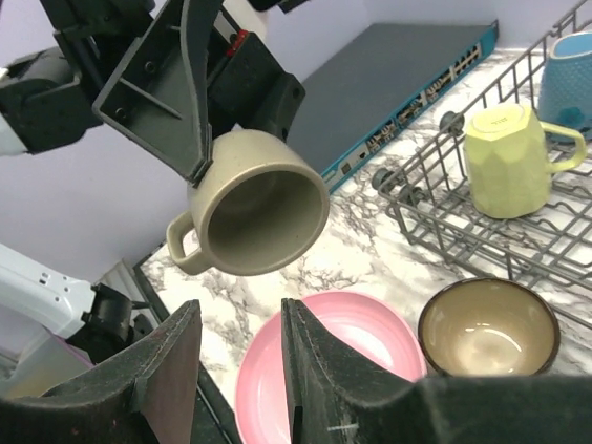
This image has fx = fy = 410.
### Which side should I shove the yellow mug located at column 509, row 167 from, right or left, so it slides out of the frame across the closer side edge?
Left

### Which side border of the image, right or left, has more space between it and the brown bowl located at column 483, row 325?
Left

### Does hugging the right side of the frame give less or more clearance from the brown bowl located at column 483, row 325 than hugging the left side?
Less

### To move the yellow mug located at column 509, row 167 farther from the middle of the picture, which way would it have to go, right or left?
Right

